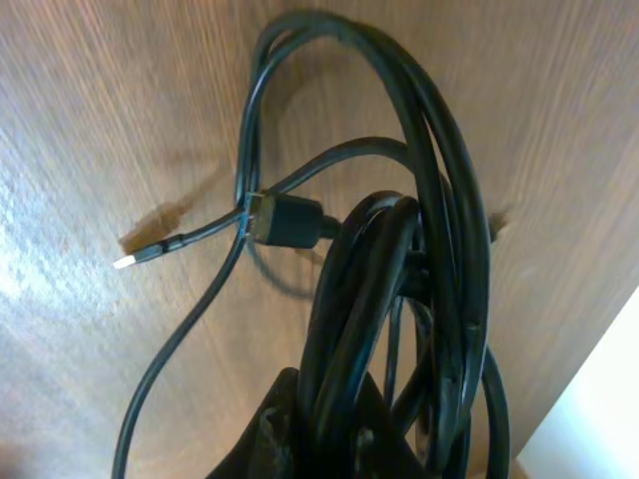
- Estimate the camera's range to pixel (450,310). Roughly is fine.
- 0.10 m.
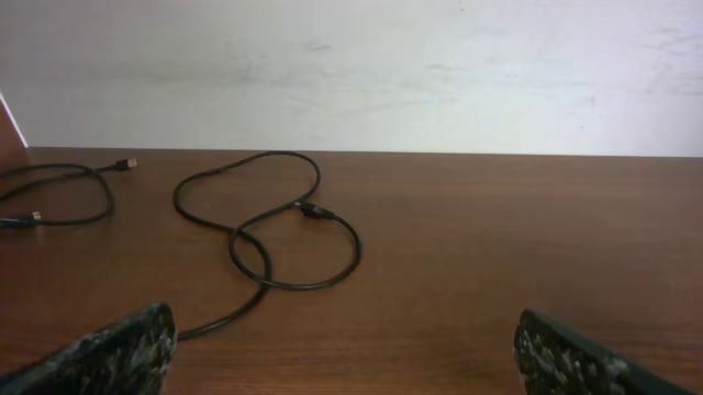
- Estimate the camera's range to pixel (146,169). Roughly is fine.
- 0.55 m.
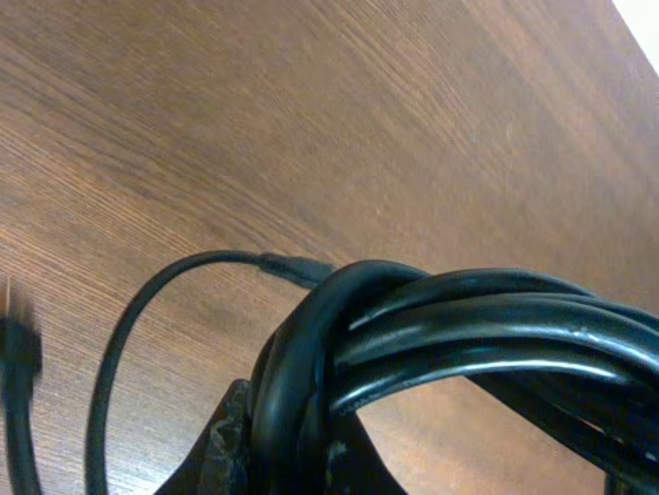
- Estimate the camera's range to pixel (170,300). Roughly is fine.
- 0.28 m.
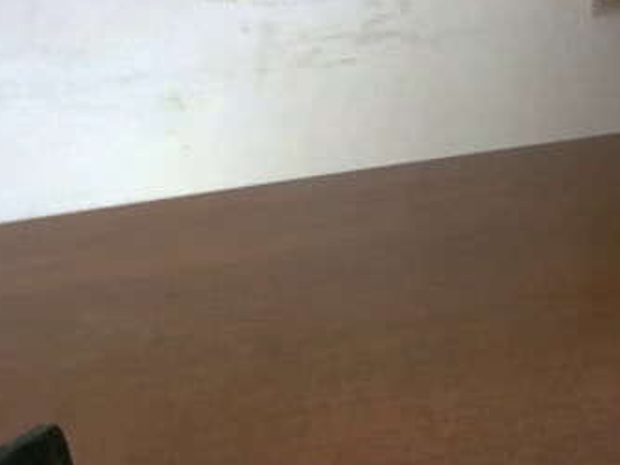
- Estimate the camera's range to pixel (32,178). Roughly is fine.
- 0.62 m.
